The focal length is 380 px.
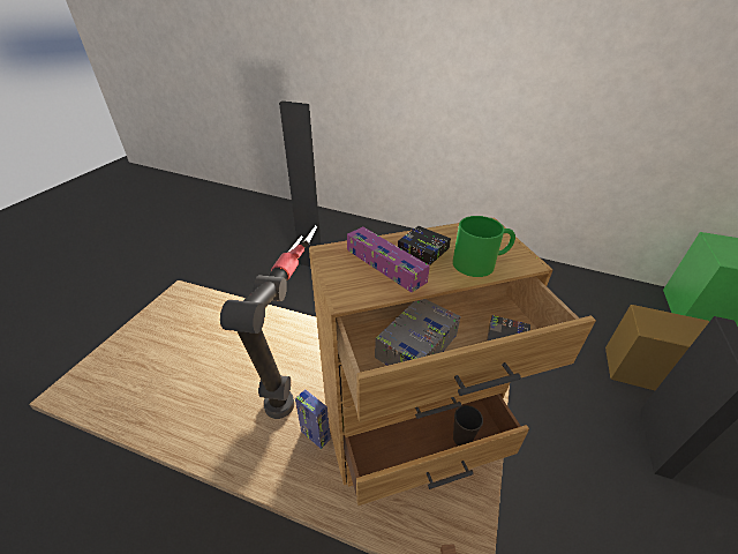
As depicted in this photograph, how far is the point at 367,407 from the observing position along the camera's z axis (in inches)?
24.62

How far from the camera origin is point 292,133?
2.43m

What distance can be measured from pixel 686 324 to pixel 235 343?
230.6 centimetres

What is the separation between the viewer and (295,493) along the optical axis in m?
1.06

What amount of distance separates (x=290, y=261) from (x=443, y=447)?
715mm

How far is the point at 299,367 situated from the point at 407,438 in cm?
51.5

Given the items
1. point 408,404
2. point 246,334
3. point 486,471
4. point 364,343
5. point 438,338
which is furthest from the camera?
point 486,471

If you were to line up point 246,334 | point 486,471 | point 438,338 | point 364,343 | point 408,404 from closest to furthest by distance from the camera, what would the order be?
point 408,404, point 438,338, point 364,343, point 246,334, point 486,471

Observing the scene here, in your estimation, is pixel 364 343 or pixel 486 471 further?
pixel 486 471

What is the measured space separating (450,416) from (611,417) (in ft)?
4.87

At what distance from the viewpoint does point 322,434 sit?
1.12 meters

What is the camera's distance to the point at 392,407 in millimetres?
649

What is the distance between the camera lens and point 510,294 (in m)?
0.89

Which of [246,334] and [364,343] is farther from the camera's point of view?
[246,334]

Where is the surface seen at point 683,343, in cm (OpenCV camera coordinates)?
(161.1, 34.0, 196.8)

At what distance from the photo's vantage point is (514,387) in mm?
2199

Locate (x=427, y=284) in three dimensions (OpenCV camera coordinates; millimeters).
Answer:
(111, 14, 732)

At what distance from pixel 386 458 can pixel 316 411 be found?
0.735ft

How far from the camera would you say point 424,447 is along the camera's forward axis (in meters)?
1.02

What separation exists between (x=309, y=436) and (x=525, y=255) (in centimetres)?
81.9

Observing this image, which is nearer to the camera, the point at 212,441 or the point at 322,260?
the point at 322,260

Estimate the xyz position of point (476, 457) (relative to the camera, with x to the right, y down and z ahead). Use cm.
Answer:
(26.5, 44.3, 94.2)

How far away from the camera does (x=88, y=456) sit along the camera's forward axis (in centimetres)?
186.5
